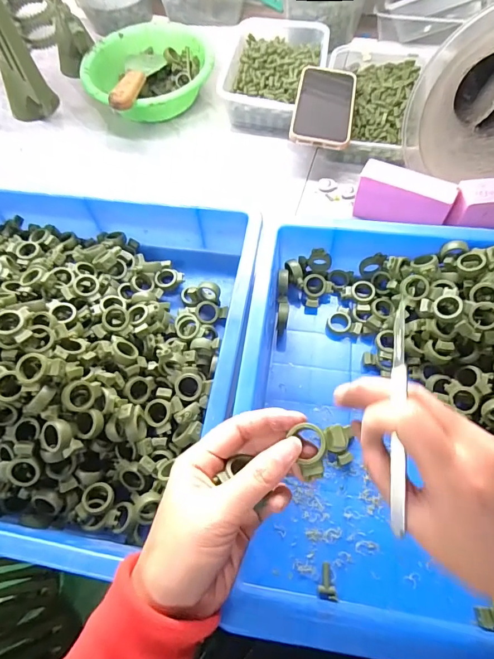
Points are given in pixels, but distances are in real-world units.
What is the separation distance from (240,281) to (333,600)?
29.5cm

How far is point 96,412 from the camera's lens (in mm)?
353

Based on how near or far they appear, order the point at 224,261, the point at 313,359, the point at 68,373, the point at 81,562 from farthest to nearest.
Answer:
the point at 224,261, the point at 313,359, the point at 68,373, the point at 81,562

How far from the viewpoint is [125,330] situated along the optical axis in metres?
0.40

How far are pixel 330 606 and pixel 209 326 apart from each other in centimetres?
28.4

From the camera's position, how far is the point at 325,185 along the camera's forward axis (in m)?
0.55

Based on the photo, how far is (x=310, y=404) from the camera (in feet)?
1.35

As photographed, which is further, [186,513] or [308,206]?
[308,206]

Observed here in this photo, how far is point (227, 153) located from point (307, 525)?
0.53 m

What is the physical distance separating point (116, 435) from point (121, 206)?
0.27 m

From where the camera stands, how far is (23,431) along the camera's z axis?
0.36m

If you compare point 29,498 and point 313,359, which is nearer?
point 29,498

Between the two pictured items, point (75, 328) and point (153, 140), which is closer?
point (75, 328)

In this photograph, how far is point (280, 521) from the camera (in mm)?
363

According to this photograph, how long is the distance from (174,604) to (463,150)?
59.5 cm

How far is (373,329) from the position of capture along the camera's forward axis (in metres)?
0.43

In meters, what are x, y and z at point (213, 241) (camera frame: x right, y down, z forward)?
(-0.041, -0.110, 0.493)

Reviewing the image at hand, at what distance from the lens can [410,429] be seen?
0.21 metres

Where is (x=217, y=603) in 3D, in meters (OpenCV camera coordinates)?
(-0.018, 0.167, 0.242)

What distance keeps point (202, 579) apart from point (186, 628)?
28mm

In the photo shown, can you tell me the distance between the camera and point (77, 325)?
15.95 inches

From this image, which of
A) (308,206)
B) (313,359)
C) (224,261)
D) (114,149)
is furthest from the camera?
(114,149)

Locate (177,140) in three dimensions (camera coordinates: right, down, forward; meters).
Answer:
(-0.108, -0.295, 0.620)
